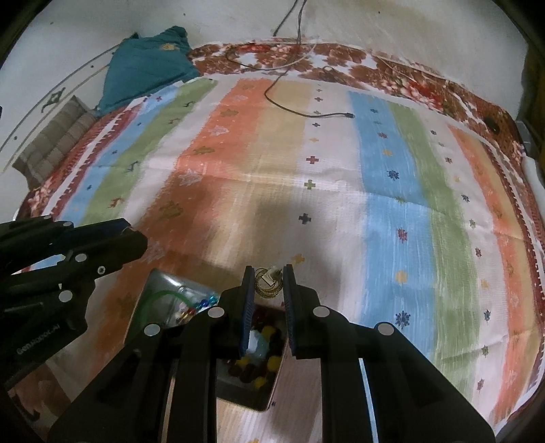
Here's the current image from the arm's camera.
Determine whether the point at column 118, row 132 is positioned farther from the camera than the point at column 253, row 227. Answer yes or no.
Yes
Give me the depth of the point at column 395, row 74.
0.530 m
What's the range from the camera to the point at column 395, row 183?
0.300 m
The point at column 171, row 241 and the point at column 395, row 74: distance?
0.875 m
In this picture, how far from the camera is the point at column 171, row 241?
0.260 m
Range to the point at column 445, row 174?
0.319 m
